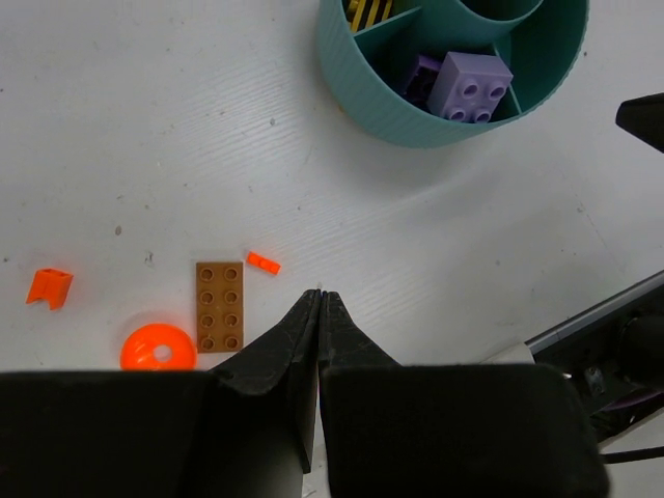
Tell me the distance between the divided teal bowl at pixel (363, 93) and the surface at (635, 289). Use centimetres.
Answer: I'd say 31.3 cm.
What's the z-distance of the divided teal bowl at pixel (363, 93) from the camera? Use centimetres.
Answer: Approximately 23.0 cm.
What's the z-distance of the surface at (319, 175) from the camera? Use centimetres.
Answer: Approximately 29.9 cm.
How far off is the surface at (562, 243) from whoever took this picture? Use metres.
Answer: The depth is 0.344 m.
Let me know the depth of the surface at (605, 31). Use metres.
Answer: It's roughly 0.340 m from the lens.
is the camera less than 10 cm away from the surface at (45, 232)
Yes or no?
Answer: No
